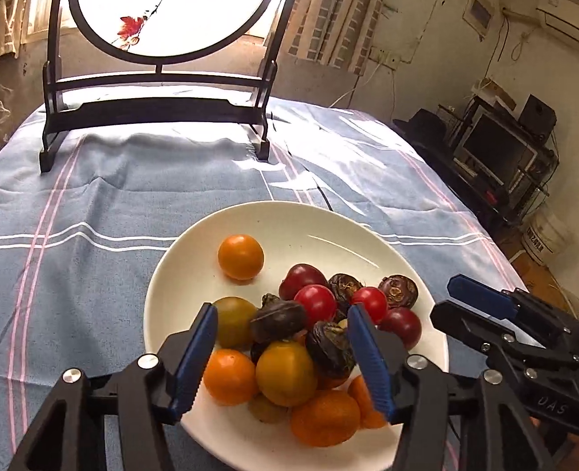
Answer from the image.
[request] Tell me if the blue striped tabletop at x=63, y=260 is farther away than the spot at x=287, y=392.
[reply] yes
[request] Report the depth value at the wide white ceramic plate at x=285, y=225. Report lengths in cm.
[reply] approx. 27.7cm
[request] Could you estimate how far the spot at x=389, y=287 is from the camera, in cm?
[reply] approx. 25.0cm
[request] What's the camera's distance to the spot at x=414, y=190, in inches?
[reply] approx. 19.5in
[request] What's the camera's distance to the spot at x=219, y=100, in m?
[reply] approx. 0.391m
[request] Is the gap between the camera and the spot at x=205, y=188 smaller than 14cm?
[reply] no
